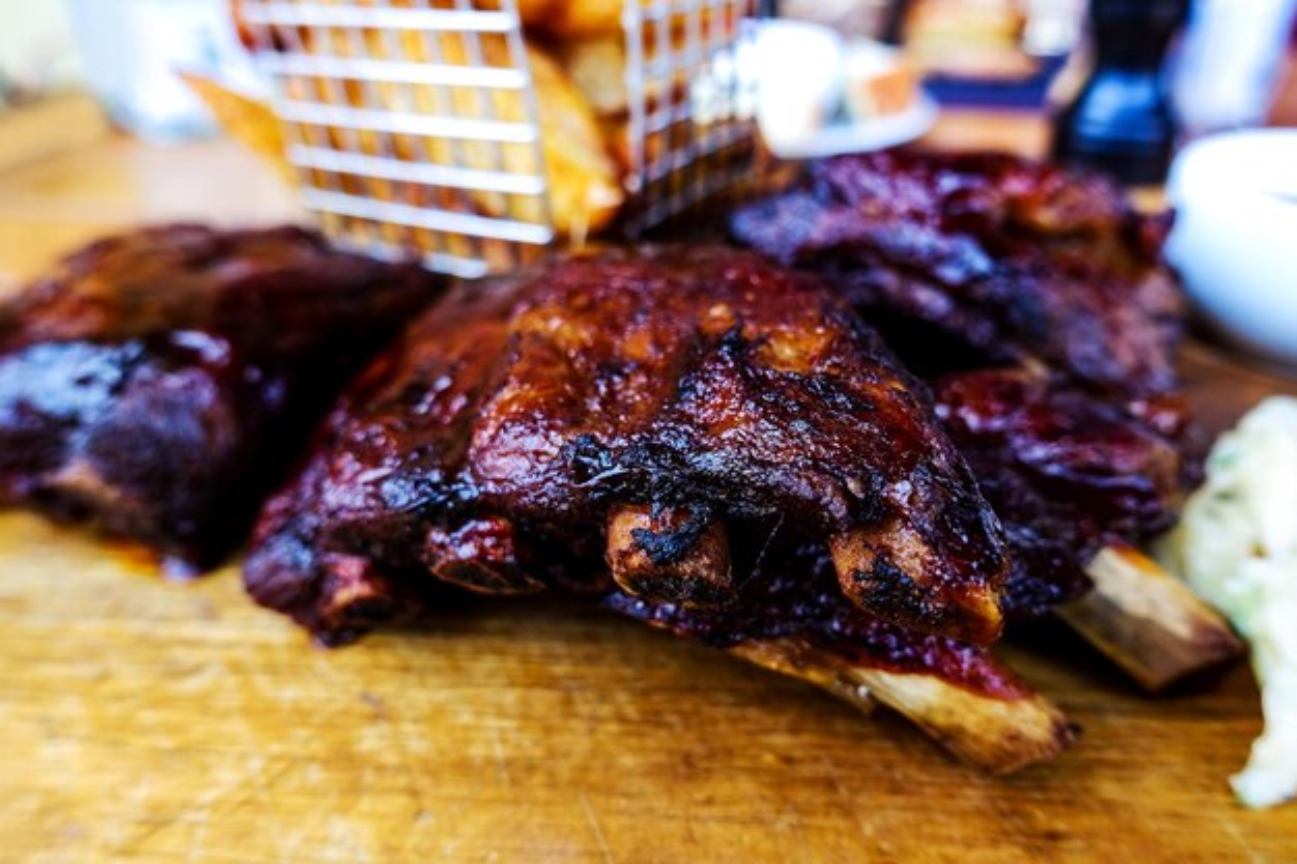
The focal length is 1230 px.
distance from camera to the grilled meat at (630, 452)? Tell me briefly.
Roughly 19.6 cm from the viewpoint.

